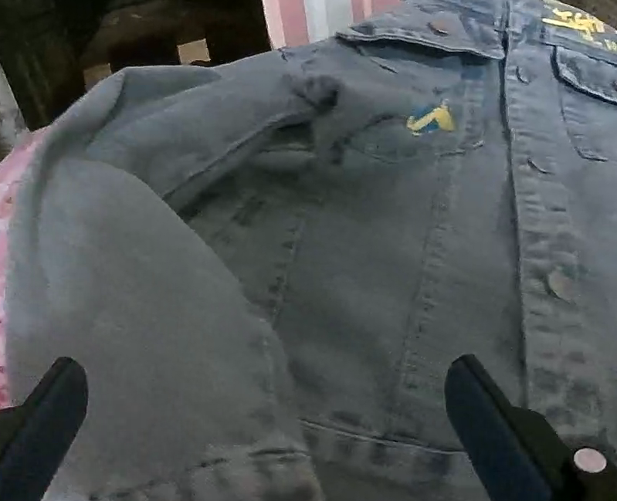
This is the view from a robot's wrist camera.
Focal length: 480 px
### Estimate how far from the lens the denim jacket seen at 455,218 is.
Depth: 23.9 cm.

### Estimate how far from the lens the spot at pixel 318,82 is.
Depth: 27.4 cm.

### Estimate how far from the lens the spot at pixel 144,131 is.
Depth: 24.4 cm.

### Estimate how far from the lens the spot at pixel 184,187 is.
Depth: 24.5 cm.

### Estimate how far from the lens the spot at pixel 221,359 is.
Depth: 17.0 cm.

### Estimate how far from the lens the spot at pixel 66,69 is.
Depth: 53.2 cm.

